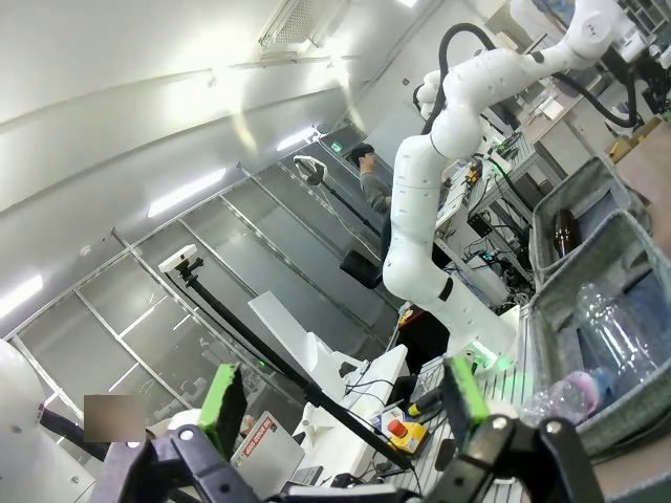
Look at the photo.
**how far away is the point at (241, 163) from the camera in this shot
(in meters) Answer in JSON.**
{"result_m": 4.017}

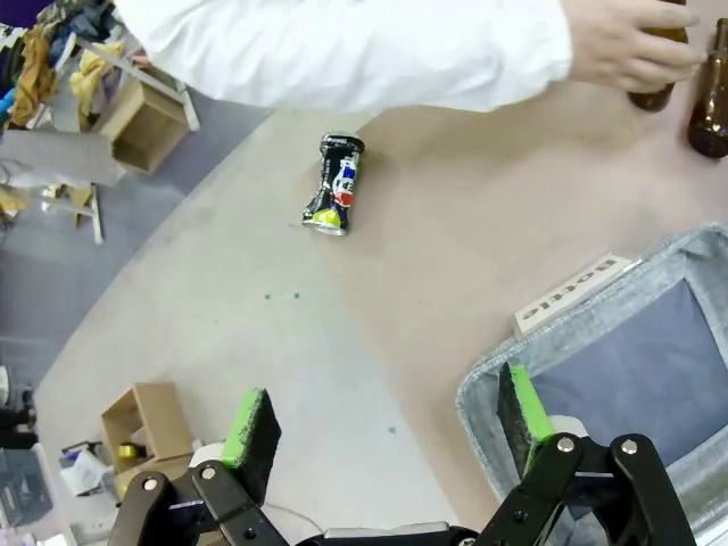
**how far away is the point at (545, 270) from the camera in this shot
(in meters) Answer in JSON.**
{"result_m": 0.402}

